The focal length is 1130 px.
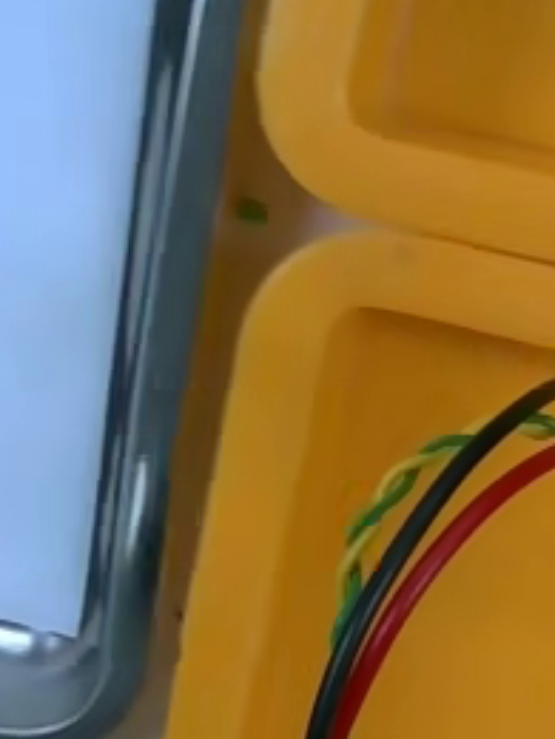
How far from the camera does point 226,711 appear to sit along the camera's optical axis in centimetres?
23.7

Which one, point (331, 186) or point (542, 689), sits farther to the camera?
point (542, 689)

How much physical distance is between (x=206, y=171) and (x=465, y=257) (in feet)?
0.23

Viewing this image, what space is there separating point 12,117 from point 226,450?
112mm

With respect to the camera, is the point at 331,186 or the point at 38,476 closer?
the point at 331,186

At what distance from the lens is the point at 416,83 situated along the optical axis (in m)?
0.27

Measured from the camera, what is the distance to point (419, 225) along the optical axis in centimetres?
20.9

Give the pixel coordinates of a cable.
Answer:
(382, 575)

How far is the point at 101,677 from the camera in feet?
0.93

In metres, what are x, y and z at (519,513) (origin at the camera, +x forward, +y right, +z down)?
(0.285, 0.062, 0.037)

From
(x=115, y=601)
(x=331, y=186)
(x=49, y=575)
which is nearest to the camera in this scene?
(x=331, y=186)

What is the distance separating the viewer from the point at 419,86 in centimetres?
26.7

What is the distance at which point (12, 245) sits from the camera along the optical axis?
28.9 cm

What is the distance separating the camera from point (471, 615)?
293 millimetres

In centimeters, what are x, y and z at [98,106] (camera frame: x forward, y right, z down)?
(27.8, -4.4, -6.4)

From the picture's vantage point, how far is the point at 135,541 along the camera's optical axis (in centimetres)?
27.7

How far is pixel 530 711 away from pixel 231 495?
123 millimetres

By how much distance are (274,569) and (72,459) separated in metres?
0.09
